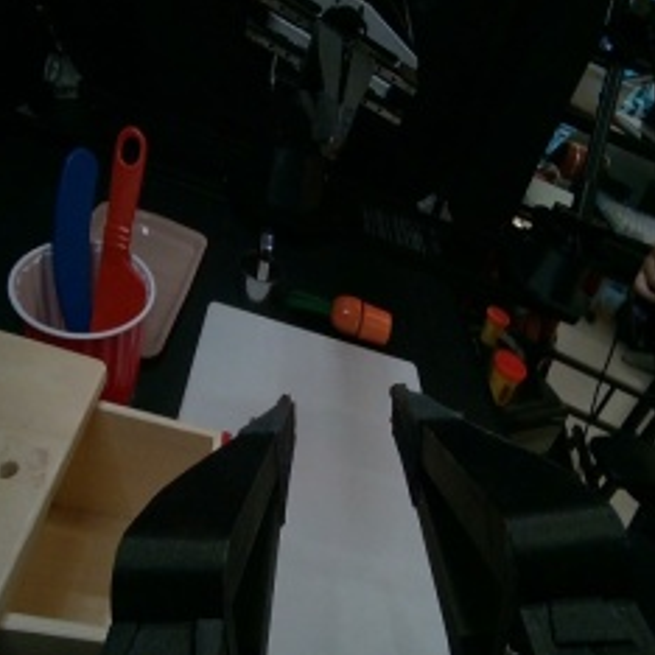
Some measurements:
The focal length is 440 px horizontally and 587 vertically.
The range from the camera to the spot at pixel (180, 617) is 2.7 inches.
Measured from the camera, the spot at pixel (200, 586) is 2.7 inches away.
The spot at pixel (550, 614) has a depth from the camera of 2.7 inches.
In this image, the depth of the spot at pixel (194, 589) is roughly 2.7 inches.
The distance between the lens and the spot at pixel (186, 622) is 2.7 inches.
Measured in 3D, the distance from the spot at pixel (555, 592) to the spot at pixel (550, 614) is 0.1 inches.
